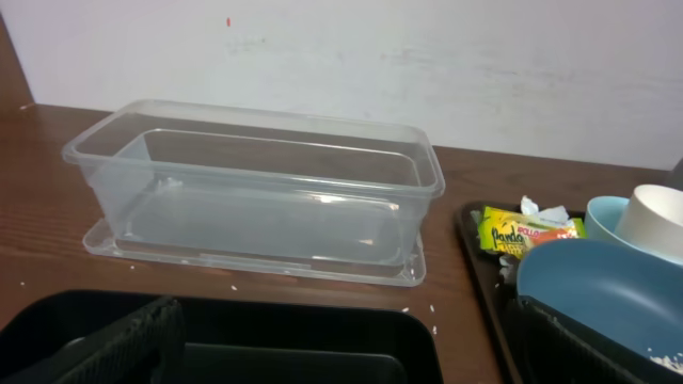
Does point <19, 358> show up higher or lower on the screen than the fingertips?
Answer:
lower
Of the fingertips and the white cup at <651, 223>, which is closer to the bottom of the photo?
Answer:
the fingertips
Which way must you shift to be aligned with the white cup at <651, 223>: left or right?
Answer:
right
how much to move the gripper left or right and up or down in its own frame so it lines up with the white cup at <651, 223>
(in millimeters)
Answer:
right by 286, then down by 93
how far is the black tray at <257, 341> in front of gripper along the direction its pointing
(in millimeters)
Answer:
110
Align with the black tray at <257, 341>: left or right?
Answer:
left
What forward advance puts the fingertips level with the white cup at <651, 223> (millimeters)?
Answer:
203
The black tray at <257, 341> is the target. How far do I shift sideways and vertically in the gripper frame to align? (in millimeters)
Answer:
left by 63, then down by 139
